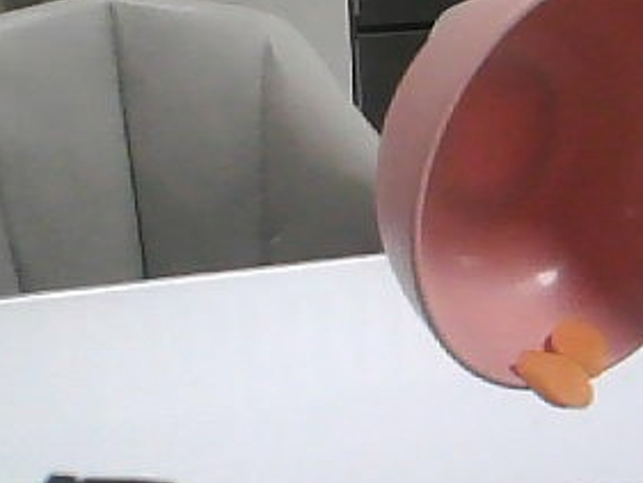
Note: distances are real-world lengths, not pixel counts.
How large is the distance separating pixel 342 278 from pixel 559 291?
541 mm

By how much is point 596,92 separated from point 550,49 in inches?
0.94

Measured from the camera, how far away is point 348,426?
26.27 inches

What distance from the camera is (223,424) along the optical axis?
68.0 centimetres

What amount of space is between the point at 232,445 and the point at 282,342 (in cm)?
14.0

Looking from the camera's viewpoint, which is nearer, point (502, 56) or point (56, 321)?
point (502, 56)

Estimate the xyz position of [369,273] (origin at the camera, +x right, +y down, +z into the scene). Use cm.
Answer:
(3.8, 2.5, 89.5)

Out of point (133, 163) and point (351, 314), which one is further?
point (133, 163)

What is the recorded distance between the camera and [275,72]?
112.1 centimetres

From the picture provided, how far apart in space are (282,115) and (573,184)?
2.509ft

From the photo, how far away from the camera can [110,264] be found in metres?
1.121

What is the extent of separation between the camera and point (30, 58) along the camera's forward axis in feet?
3.597

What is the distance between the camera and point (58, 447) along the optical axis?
2.198ft

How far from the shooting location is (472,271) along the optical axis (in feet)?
1.120

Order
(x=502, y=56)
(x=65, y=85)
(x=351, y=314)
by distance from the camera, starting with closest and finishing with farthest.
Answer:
(x=502, y=56) < (x=351, y=314) < (x=65, y=85)

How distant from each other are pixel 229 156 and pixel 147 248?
12.4cm

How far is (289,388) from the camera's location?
719 millimetres

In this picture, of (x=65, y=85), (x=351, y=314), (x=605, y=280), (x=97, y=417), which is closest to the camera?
(x=605, y=280)

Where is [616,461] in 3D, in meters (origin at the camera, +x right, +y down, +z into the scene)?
(0.165, 0.123, 0.611)

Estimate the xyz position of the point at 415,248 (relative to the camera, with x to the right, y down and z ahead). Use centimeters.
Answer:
(2.3, 0.2, 27.8)

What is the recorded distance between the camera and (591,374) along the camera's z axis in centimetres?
33.2

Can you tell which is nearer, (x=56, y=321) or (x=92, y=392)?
(x=92, y=392)

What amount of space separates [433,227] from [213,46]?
0.830 metres
